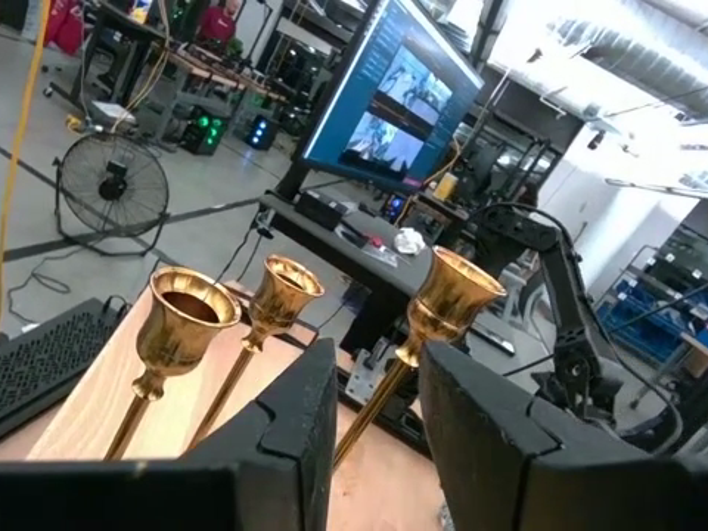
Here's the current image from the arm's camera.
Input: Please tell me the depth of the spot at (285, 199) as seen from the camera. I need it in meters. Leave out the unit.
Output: 1.15
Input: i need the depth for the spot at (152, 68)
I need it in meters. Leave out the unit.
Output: 4.02
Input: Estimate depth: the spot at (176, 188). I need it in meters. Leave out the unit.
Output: 3.69
